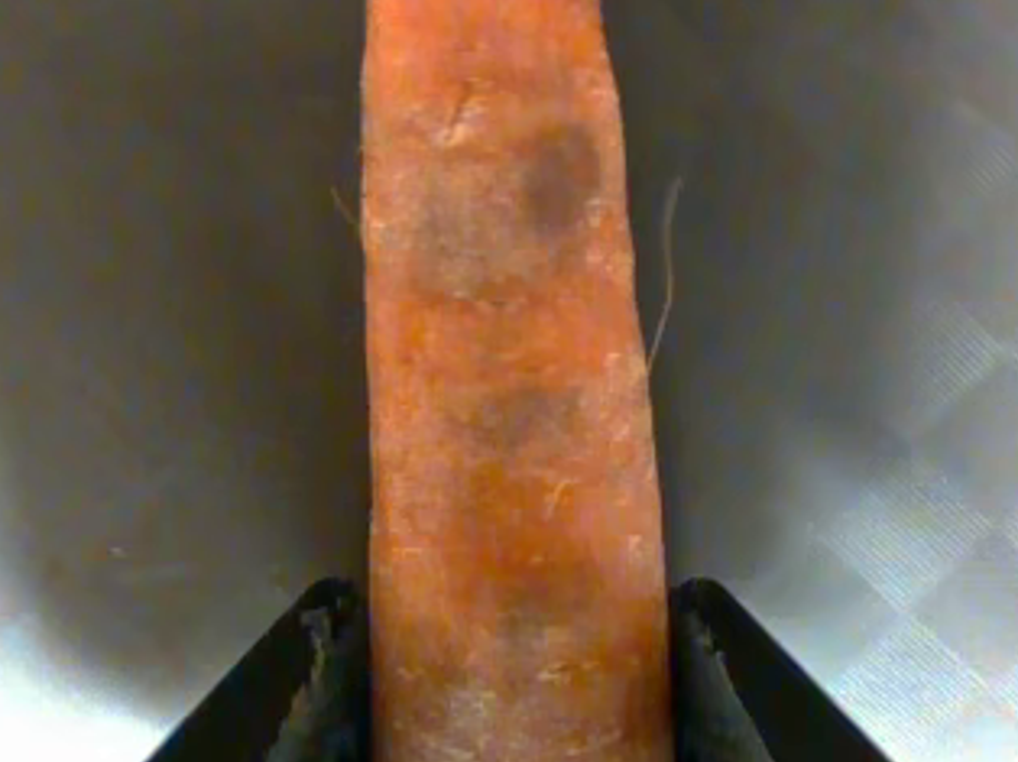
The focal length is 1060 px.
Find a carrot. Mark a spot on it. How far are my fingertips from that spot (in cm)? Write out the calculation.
Where the fingertips would meet: pixel (495, 638), depth ≈ 9.5 cm
Carrot: pixel (520, 607), depth ≈ 7.6 cm
Forward = object depth - fingertip depth = 7.6 - 9.5 = -1.9 cm
Right of the fingertips ≈ 0.2 cm
Down from the fingertips ≈ -0.9 cm
Total distance = √(forward² + right² + down²) = √((-1.9)² + 0.2² + (-0.9)²) = 2.1 cm
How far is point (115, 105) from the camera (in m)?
0.09
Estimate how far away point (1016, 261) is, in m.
0.10
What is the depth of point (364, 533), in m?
0.10
